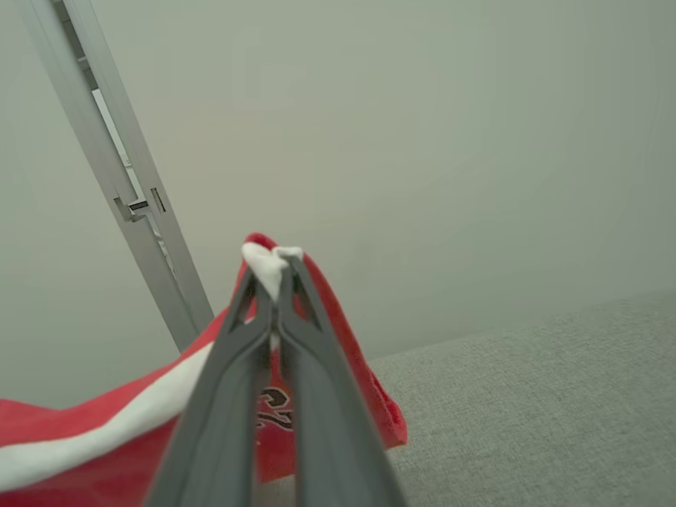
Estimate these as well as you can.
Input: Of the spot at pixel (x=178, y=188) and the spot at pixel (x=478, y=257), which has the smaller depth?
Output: the spot at pixel (x=178, y=188)
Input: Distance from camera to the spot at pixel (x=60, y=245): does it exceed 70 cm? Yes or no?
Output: no
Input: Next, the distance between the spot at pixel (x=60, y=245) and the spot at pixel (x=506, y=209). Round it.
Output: 61 cm
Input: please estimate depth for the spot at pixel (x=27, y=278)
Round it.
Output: 53 cm
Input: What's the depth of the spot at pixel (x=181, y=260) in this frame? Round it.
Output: 56 cm
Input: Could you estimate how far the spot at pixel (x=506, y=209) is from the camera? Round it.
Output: 59 cm
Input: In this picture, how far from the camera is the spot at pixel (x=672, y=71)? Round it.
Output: 54 cm
